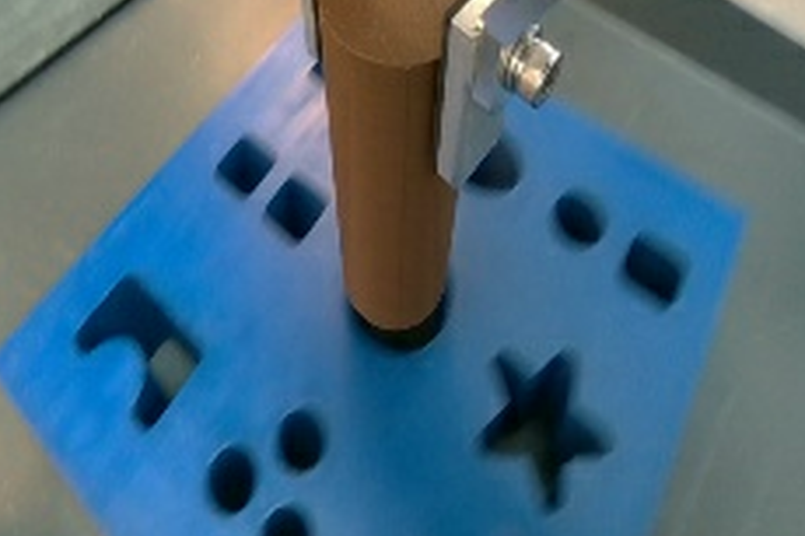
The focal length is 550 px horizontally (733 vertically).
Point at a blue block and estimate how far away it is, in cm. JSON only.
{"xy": [271, 471], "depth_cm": 19.6}
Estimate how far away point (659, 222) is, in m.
0.235
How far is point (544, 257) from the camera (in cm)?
23.0
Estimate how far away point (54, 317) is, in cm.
22.9
